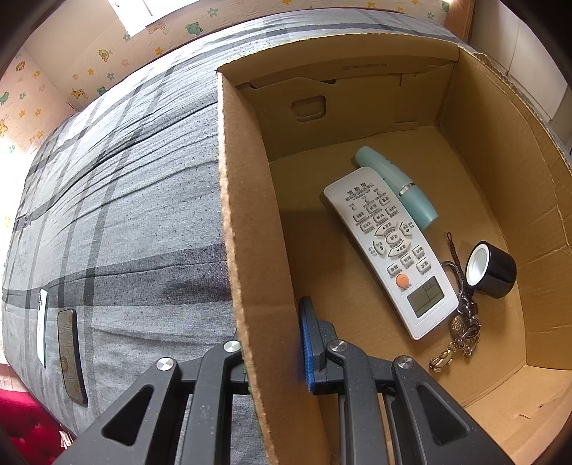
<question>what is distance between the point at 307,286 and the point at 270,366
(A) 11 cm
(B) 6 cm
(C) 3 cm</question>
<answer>A</answer>
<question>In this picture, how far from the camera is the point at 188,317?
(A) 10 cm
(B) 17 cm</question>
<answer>B</answer>
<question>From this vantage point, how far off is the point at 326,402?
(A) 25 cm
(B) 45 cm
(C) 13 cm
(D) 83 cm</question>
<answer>C</answer>
